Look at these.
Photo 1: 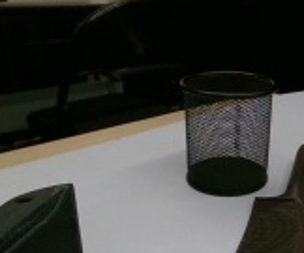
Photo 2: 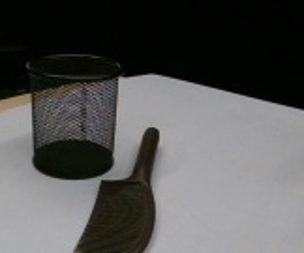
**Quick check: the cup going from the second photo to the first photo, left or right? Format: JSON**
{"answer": "right"}

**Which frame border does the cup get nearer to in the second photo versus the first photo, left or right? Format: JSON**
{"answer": "left"}

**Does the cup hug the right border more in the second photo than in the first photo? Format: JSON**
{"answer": "no"}

